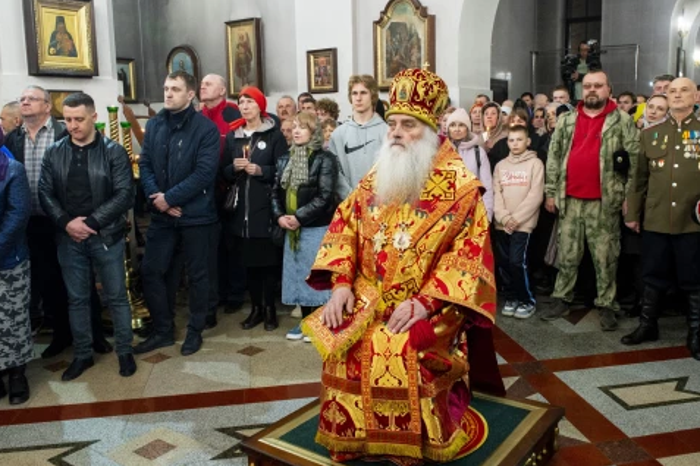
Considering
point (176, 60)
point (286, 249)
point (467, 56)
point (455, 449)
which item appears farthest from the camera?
point (176, 60)

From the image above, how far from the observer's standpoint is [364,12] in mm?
9019

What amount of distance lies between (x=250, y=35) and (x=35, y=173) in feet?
21.6

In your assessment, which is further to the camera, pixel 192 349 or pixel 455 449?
pixel 192 349

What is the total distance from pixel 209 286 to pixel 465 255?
2661 millimetres

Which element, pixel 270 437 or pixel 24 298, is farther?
pixel 24 298

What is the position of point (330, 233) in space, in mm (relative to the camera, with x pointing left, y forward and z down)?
(82, 2958, 3)

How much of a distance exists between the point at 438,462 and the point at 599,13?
15874 mm

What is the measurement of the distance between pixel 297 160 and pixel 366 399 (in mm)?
2460

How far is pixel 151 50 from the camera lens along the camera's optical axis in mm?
12684

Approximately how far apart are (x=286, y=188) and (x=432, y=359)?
2512mm

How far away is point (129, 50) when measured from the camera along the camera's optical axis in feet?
41.7

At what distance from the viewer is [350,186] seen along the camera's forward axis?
4980mm

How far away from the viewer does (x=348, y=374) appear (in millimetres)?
2695

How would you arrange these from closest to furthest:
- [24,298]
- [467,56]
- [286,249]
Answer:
[24,298]
[286,249]
[467,56]

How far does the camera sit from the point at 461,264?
271 cm

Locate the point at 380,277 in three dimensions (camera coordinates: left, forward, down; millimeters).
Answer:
(-128, 2814, 185)

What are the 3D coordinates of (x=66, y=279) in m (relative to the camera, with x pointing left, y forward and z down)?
(1.76, 4.32, 0.29)

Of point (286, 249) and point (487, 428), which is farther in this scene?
point (286, 249)

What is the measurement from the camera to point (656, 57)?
48.9 ft

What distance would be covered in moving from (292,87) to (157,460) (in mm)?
7699

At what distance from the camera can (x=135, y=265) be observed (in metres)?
6.40

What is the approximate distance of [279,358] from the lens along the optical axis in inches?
180
